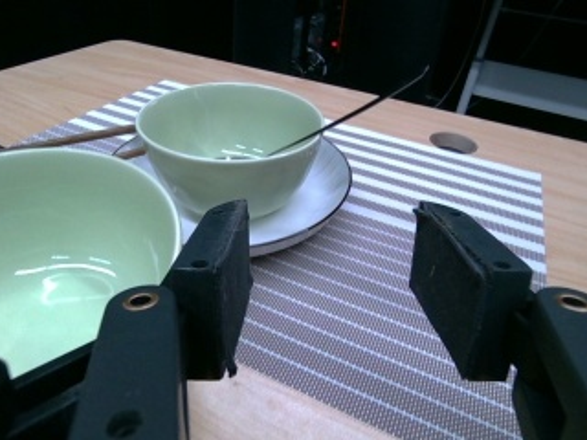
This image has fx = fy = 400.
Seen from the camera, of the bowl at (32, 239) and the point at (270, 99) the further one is the point at (270, 99).
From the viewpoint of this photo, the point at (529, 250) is 29 cm away.
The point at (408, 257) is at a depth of 27 cm.
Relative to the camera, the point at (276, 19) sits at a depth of 147 cm.
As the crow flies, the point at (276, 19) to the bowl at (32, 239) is 148 cm.
